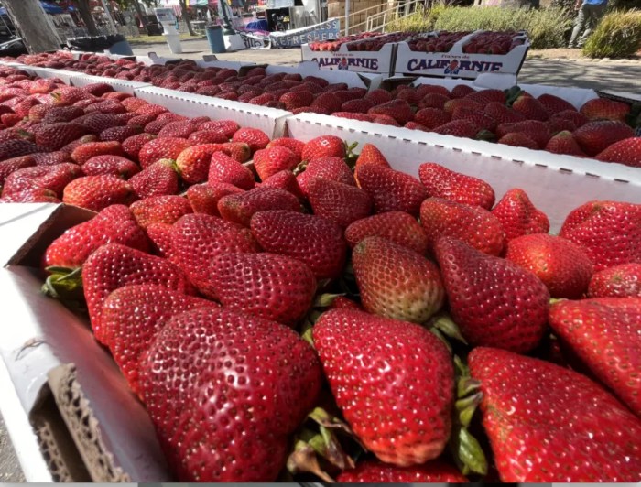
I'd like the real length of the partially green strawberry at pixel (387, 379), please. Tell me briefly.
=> At its longest, the partially green strawberry at pixel (387, 379) measures roughly 5 cm.
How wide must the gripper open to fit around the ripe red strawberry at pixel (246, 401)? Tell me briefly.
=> To fit around the ripe red strawberry at pixel (246, 401), the fingers should spread 5 cm.
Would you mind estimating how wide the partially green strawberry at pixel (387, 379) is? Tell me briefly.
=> The physical width of the partially green strawberry at pixel (387, 379) comes out to 3 cm.
